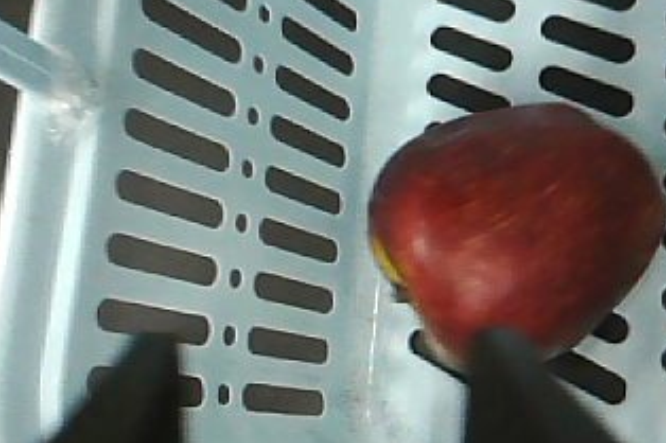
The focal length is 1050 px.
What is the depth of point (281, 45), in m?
0.328
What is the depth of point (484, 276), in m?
0.274
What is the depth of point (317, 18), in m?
0.343
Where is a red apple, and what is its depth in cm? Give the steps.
Pixel: (518, 217)
Opposite edges: (406, 296), (639, 152)
Span in the image = √((639 - 406)² + (296 - 152)²) = 274 px
Actual span ≈ 7.7 cm
Distance = focal length × actual span / span in the image = 1050 × 7.7 / 274 = 29.5 cm
